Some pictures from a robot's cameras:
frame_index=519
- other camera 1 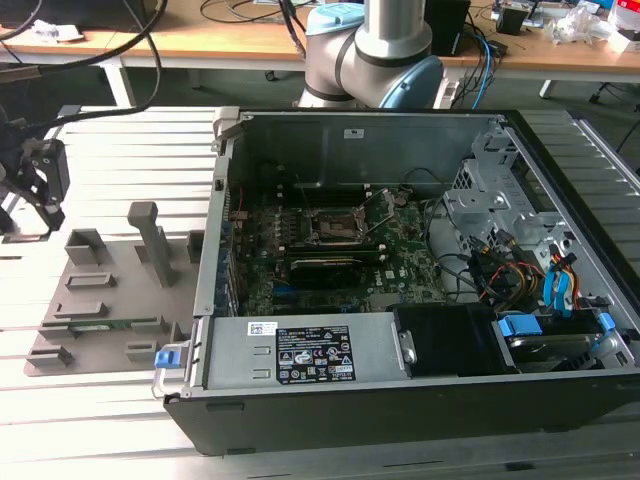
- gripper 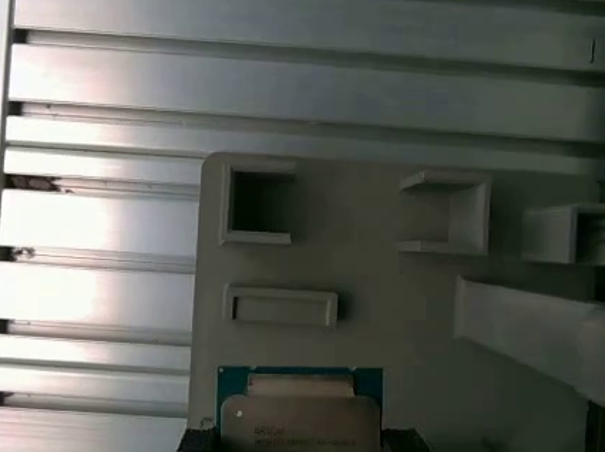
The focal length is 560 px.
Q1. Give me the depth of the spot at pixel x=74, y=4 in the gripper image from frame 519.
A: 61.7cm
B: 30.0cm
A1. B: 30.0cm

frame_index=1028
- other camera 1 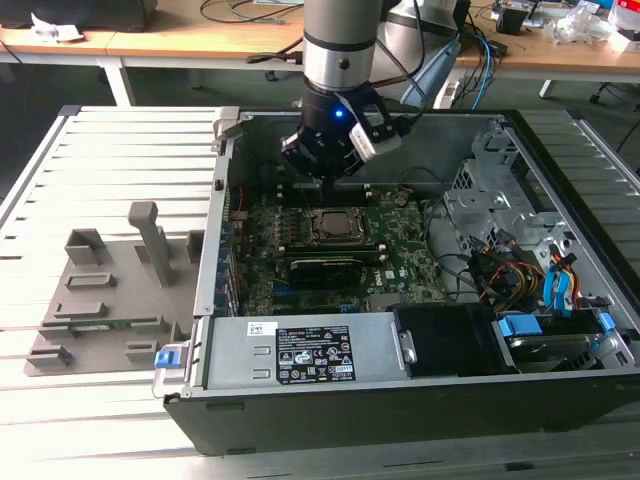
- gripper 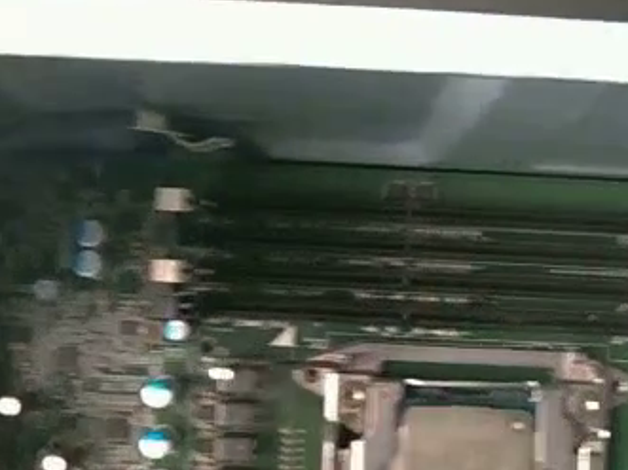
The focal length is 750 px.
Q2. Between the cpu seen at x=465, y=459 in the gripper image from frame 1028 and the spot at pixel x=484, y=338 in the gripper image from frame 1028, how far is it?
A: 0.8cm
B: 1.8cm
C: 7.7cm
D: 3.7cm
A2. D: 3.7cm

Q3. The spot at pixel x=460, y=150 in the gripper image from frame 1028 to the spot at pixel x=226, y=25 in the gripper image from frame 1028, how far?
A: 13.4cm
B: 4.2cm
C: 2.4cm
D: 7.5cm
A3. A: 13.4cm

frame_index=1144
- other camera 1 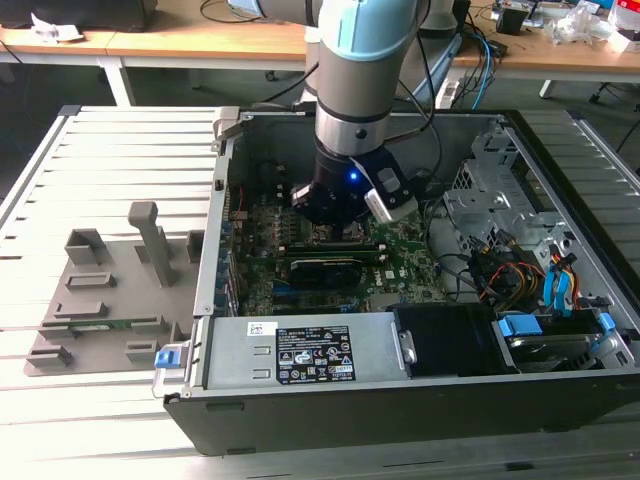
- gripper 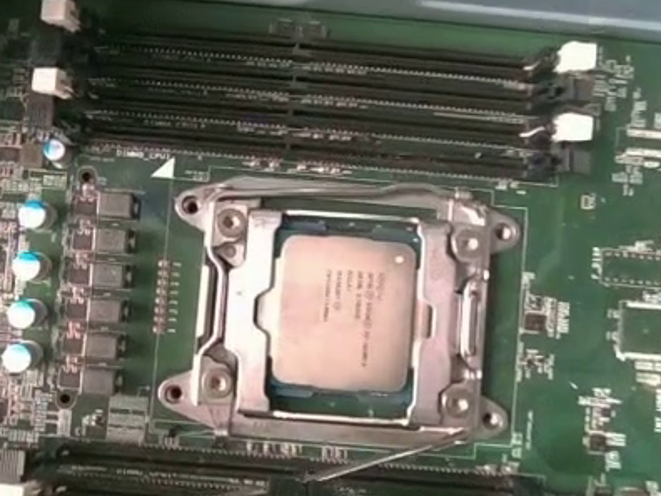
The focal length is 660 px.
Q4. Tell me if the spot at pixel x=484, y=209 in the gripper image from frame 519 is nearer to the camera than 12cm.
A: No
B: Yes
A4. A: No

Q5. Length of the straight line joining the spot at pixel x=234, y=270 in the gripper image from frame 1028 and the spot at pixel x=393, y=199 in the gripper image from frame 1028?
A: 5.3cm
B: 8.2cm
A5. A: 5.3cm

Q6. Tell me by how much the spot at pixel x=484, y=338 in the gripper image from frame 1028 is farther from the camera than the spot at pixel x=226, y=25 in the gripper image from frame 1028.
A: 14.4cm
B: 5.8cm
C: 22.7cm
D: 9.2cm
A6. A: 14.4cm

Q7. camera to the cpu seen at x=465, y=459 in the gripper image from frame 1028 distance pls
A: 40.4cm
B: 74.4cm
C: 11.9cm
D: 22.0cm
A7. D: 22.0cm

